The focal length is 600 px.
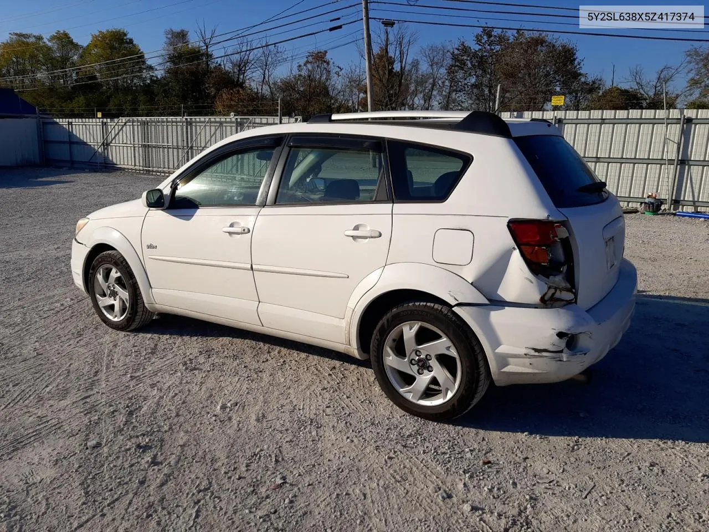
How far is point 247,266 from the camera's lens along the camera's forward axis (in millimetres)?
4254

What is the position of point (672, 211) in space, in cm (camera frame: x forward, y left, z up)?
(1373, -730, 125)

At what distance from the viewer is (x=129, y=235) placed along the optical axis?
4.96m

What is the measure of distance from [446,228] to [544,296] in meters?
0.66

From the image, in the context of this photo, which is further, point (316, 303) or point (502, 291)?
point (316, 303)

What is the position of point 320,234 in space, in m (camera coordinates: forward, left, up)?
(3.91, 0.22, 0.20)

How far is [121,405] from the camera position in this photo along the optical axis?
12.5 ft

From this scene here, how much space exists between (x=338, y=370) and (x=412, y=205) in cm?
147

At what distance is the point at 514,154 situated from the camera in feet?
11.3

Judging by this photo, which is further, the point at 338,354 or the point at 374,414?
the point at 338,354

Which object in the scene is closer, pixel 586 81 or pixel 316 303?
pixel 316 303

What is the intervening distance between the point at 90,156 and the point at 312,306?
2744 cm

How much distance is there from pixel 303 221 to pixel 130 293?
1.91m

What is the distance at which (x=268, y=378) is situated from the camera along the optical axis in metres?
4.26

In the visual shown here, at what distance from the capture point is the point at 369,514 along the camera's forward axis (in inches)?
109

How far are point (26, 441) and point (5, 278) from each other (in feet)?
14.1

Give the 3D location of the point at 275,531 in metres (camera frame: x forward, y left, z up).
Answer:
(2.65, 0.35, -1.18)

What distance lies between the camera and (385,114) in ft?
13.6

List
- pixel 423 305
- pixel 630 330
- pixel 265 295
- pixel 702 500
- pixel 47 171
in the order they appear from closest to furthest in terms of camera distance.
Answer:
1. pixel 702 500
2. pixel 423 305
3. pixel 265 295
4. pixel 630 330
5. pixel 47 171

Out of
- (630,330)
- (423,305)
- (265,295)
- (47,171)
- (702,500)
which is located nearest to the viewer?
(702,500)

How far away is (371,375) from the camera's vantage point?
4.35m

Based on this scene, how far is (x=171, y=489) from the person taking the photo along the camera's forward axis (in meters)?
2.94

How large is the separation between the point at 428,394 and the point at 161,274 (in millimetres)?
2406
